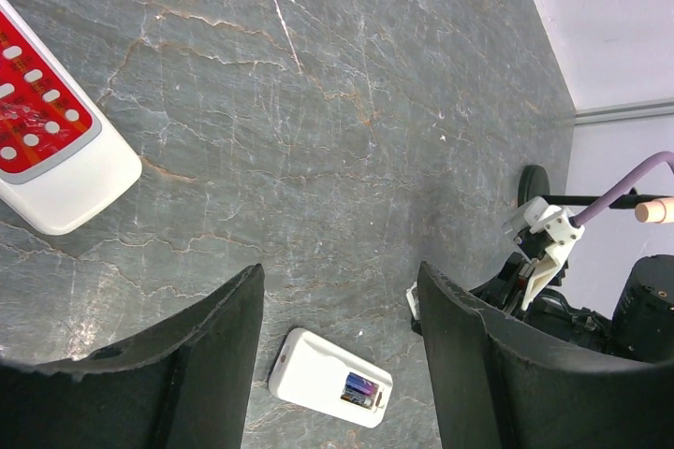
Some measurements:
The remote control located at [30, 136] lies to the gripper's left.
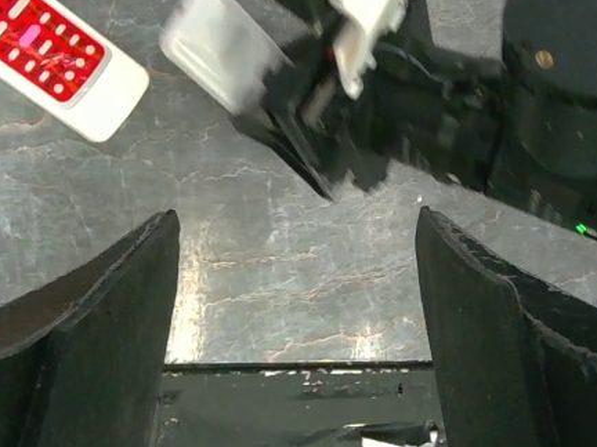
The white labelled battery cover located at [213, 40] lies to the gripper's left.
